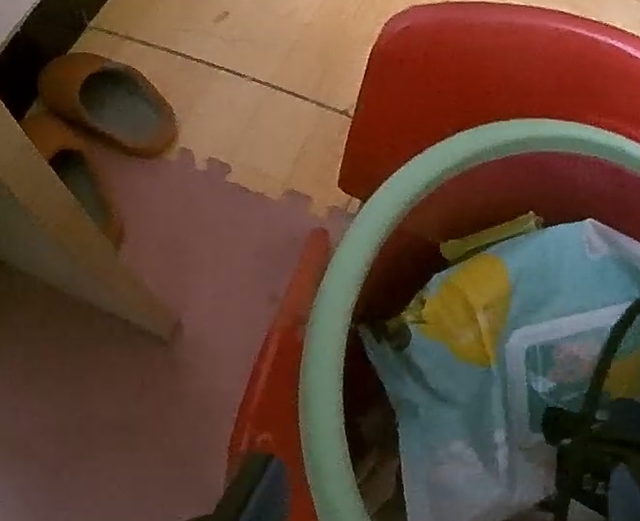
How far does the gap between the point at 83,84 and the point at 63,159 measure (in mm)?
107

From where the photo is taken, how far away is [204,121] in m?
0.776

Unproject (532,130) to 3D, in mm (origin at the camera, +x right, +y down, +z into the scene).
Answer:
(88, -57, 237)

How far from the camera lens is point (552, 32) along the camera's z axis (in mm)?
253

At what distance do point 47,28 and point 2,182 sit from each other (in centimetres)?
59.9

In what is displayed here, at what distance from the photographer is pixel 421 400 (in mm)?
230

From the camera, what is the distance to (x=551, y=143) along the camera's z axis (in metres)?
0.240

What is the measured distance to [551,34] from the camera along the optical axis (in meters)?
0.254

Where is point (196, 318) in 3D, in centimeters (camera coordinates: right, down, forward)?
(-14.9, 6.7, 69.7)

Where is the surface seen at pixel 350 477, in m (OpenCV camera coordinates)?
(0.008, 0.070, 0.183)

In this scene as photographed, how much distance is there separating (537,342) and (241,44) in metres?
0.724

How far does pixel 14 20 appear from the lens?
26.01 inches

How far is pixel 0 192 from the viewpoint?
0.285 metres

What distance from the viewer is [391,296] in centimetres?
28.6

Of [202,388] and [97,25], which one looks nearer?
[202,388]

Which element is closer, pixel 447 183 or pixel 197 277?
pixel 447 183

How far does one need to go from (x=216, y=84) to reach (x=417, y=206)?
63.4cm

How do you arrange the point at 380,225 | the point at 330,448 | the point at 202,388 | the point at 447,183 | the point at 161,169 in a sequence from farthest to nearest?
the point at 161,169 → the point at 202,388 → the point at 447,183 → the point at 380,225 → the point at 330,448

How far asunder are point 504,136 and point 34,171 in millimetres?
232

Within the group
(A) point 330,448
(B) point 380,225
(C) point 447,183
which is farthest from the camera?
(C) point 447,183

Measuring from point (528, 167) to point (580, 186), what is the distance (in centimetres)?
3.5

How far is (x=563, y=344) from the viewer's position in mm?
207
